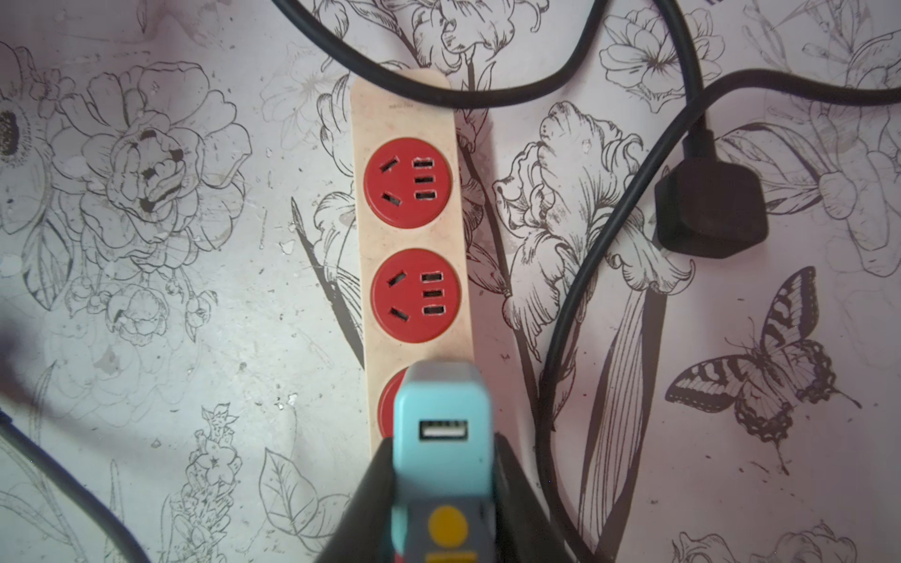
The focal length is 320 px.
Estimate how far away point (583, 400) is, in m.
0.159
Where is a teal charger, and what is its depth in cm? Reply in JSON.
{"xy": [442, 454], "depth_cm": 7.9}
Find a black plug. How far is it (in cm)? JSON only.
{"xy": [711, 206], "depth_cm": 12.7}
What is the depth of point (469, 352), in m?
0.131
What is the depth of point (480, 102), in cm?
13.7
